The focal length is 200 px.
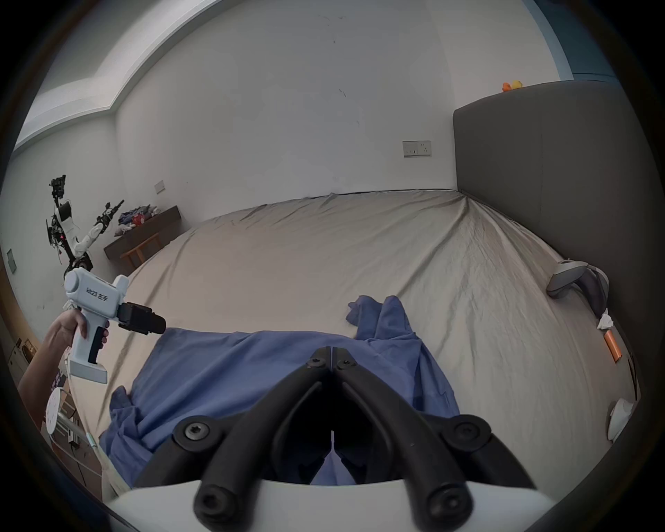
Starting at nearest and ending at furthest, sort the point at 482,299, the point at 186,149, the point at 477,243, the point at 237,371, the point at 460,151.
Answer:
the point at 237,371 → the point at 482,299 → the point at 477,243 → the point at 460,151 → the point at 186,149

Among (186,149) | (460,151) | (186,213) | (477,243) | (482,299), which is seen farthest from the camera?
(186,213)

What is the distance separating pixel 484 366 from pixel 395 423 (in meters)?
0.250

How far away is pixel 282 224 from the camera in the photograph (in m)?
0.843

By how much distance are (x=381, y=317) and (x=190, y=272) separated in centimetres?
68.2

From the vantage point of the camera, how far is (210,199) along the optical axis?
1.338 m

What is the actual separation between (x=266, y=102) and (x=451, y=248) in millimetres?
1319

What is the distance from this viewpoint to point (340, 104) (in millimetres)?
895

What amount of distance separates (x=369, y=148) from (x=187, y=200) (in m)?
1.549

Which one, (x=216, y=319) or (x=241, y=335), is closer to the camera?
(x=241, y=335)

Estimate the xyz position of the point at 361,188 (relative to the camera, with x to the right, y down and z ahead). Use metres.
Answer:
(0.179, -0.490, 1.163)

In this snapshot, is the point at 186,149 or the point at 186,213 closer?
the point at 186,149

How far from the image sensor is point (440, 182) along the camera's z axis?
3.426ft

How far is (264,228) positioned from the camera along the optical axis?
85.9 centimetres

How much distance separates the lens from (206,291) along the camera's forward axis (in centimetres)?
47.6

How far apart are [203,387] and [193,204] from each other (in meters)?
1.717

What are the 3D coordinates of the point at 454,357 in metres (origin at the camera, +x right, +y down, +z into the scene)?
(0.168, 0.125, 0.217)

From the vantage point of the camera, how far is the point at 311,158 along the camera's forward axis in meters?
1.105

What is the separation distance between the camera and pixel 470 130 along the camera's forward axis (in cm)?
64.8

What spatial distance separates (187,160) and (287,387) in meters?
1.844

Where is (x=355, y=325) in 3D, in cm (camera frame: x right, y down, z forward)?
(3.7, 9.5, 30.5)

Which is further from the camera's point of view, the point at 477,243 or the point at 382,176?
the point at 382,176

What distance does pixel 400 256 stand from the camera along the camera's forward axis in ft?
1.505
